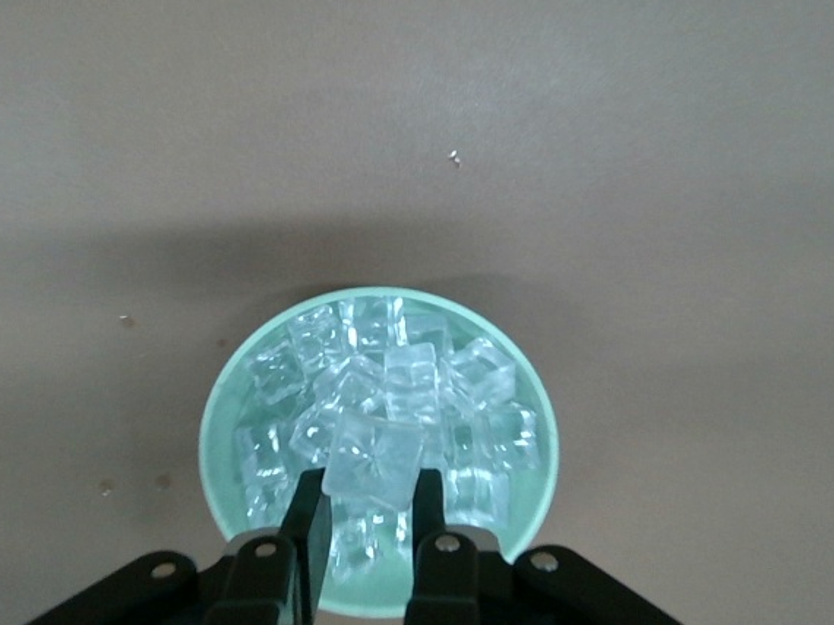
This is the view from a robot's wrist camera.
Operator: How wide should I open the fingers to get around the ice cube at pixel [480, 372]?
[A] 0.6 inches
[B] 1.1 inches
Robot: B
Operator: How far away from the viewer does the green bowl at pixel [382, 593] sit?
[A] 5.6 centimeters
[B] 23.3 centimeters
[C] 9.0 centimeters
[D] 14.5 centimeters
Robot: B
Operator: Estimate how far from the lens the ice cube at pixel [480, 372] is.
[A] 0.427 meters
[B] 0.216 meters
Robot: B
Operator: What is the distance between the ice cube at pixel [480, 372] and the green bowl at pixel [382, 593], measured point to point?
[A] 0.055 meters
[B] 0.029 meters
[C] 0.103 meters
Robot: C
